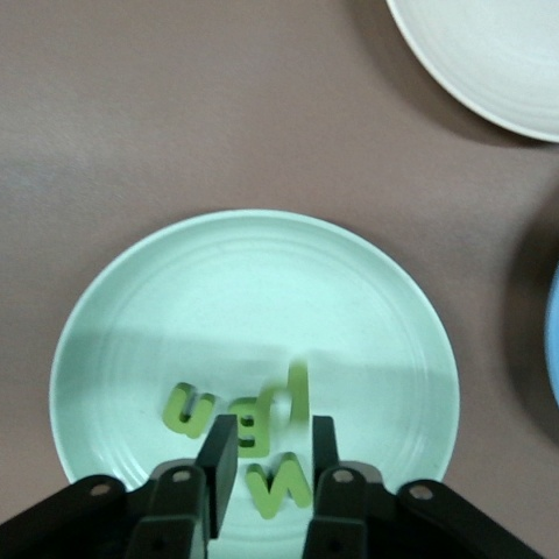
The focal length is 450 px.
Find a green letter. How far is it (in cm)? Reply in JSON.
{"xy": [278, 488], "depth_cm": 24.1}
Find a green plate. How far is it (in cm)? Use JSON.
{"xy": [253, 292], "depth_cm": 22.9}
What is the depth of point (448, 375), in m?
0.217
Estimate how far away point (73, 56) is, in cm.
21.3
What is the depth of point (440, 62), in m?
0.200
